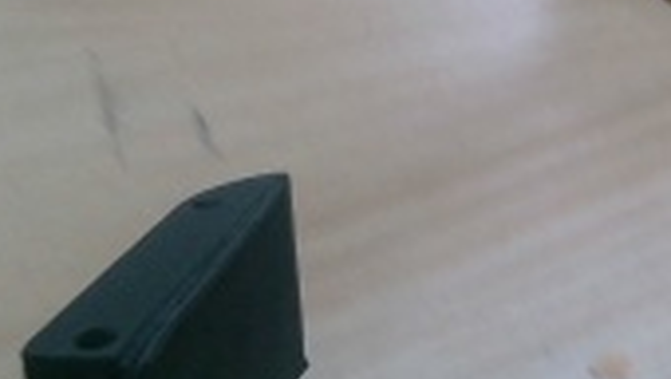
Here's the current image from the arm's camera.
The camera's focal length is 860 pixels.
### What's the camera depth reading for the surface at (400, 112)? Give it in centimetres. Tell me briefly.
Depth: 24 cm.

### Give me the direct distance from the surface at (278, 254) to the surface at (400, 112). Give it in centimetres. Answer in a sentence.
I'd say 15 cm.

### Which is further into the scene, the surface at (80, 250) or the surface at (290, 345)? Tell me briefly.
The surface at (80, 250), I'd say.

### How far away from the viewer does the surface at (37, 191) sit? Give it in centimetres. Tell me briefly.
About 22 cm from the camera.

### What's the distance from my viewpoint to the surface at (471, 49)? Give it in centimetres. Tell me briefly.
About 25 cm from the camera.

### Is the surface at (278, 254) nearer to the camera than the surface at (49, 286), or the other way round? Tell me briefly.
The surface at (278, 254).

